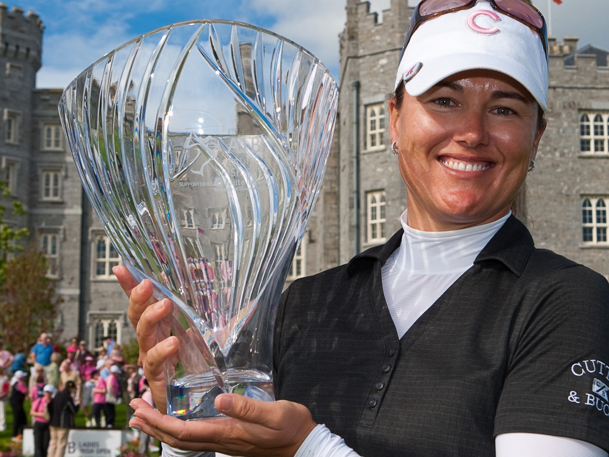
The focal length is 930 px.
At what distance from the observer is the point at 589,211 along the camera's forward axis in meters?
35.7

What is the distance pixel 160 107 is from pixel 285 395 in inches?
25.4

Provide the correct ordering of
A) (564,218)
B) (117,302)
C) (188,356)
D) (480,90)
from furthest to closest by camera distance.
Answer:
(117,302) → (564,218) → (480,90) → (188,356)

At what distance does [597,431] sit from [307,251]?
43.4 m

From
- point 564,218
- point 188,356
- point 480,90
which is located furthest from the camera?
point 564,218

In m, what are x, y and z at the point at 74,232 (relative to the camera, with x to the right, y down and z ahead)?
(-12.12, 0.19, 50.67)

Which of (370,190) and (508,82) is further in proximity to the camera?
(370,190)

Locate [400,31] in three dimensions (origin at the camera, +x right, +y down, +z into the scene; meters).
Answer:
(3.73, -7.65, 36.03)

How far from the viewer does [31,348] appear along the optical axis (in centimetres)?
3547

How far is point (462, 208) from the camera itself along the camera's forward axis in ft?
6.51

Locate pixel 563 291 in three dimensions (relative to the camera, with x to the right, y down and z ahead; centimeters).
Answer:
(49, 12, 173)

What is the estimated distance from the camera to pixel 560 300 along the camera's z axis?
172 cm

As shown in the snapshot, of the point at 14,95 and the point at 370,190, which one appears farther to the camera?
the point at 14,95

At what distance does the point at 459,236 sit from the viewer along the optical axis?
203cm

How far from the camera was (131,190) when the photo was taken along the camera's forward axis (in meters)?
1.82

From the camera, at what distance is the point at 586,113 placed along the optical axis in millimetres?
36379

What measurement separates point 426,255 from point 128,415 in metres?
20.5

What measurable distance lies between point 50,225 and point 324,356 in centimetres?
5060

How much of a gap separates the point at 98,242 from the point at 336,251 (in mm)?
16805

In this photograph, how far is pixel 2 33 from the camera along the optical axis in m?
50.1

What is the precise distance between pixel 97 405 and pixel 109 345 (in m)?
5.72

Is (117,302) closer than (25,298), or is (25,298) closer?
(25,298)

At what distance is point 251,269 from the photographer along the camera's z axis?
1.81m
